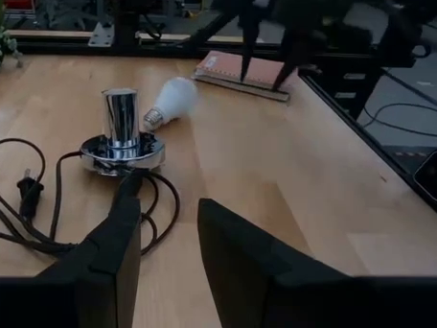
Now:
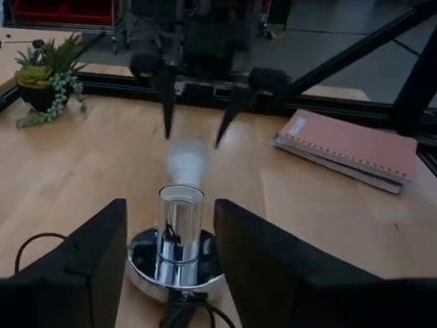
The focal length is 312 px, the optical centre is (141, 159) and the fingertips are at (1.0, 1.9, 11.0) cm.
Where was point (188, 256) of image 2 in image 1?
[131, 142]
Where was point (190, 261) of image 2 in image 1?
[133, 146]
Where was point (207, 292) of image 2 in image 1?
[148, 167]
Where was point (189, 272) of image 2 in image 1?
[133, 152]
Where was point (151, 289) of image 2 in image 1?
[105, 167]
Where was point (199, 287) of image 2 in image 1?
[142, 158]
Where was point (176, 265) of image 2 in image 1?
[122, 150]
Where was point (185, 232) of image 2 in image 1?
[126, 118]
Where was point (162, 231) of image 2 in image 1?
[109, 131]
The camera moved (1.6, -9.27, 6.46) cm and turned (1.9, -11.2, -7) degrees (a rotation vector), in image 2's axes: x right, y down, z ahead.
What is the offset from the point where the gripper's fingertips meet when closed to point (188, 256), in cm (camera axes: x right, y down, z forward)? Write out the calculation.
Same point in image 1: (131, 142)
Lens distortion: small
Without the rotation = (131, 142) rotated by (-1.9, 11.2, 7) degrees = (194, 155)
Disparity in y = 155 − 256 = -101 px
Pixels from centre = 155 − 159 = -4 px
Depth = (focal length × move down − pixels from centre × move ahead) ÷ disparity = (312 × (-9.27) − (-4) × 6.46) ÷ (-101) = (-2892.24 − (-25.84)) ÷ (-101) = -2866.4 ÷ (-101) = 28.4 cm
Right of the camera = (x − centre x) × depth ÷ focal length = (188 − 141) × 28.4 ÷ 312 = 4.3 cm
Down from the camera = (y − centre y) × depth ÷ focal length = (256 − 159) × 28.4 ÷ 312 = 8.8 cm
Offset = (right, down, depth) − fingertips = (4.3, 8.8, 28.4) − (1.0, 1.9, 11.0) = (3.3, 6.9, 17.4) cm
If I closed now, would that point be between the fingertips? no
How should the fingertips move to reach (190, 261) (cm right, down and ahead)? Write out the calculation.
Same point in image 1: (133, 146)
Lens distortion: small
Without the rotation = (133, 146) rotated by (-1.9, 11.2, 7) degrees = (195, 159)
Disparity in y = 159 − 261 = -102 px
Pixels from centre = 159 − 159 = 0 px
Depth = (focal length × move down − pixels from centre × move ahead) ÷ disparity = (312 × (-9.27) − 0 × 6.46) ÷ (-102) = (-2892.24 − 0) ÷ (-102) = -2892.24 ÷ (-102) = 28.4 cm
Right of the camera = (x − centre x) × depth ÷ focal length = (190 − 141) × 28.4 ÷ 312 = 4.5 cm
Down from the camera = (y − centre y) × depth ÷ focal length = (261 − 159) × 28.4 ÷ 312 = 9.3 cm
Offset = (right, down, depth) − fingertips = (4.5, 9.3, 28.4) − (1.0, 1.9, 11.0) = (3.5, 7.4, 17.4) cm
If I closed now, would that point be between the fingertips? no
